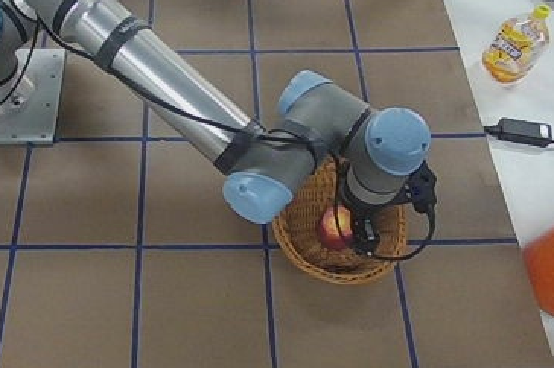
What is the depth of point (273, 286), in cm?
102.4
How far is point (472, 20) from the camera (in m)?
1.45
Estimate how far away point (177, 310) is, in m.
1.00
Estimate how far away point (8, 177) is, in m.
1.14
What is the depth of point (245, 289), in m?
1.02
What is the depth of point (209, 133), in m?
0.68
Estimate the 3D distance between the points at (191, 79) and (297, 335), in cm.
53.1
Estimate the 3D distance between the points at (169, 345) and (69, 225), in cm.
30.2
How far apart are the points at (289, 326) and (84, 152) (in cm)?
53.8
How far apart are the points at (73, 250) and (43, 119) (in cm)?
30.7
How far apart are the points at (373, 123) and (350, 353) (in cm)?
47.0
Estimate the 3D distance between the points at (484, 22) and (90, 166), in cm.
106.7
